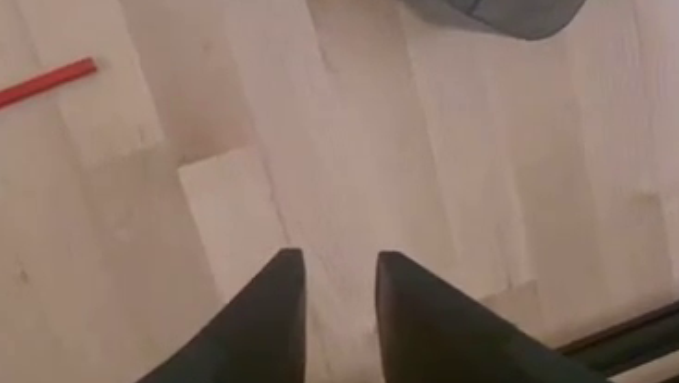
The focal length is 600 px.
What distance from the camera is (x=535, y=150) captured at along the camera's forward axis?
14.76 inches

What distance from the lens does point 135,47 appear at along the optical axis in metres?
0.30

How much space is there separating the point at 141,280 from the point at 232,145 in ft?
0.30

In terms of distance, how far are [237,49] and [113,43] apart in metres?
0.06

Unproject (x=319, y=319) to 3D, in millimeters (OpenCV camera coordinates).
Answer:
(-13, 76, 359)

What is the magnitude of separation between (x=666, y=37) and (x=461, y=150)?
0.478 feet

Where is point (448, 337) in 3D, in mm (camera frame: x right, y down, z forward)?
(13, 18, 75)

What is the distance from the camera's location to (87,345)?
32.6cm

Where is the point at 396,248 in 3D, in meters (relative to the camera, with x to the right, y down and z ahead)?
(0.033, 0.034, 0.363)

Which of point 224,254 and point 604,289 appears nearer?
point 224,254

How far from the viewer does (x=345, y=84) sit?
33.5 centimetres

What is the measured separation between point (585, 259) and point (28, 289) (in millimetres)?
337

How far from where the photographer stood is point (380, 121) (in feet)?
1.13

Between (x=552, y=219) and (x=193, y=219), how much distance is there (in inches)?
8.69

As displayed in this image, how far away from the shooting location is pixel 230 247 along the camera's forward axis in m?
0.34

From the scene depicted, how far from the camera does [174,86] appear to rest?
1.020ft

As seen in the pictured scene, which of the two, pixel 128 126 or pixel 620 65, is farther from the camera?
pixel 620 65

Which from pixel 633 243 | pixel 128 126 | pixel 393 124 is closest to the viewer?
pixel 128 126

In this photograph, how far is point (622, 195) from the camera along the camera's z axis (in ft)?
1.30

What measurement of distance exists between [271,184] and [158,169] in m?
0.06

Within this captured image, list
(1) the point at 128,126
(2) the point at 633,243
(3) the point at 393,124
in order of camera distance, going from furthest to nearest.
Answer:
(2) the point at 633,243 > (3) the point at 393,124 > (1) the point at 128,126

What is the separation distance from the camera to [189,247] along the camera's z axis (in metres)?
0.33

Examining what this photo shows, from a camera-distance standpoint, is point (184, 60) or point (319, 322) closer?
point (184, 60)
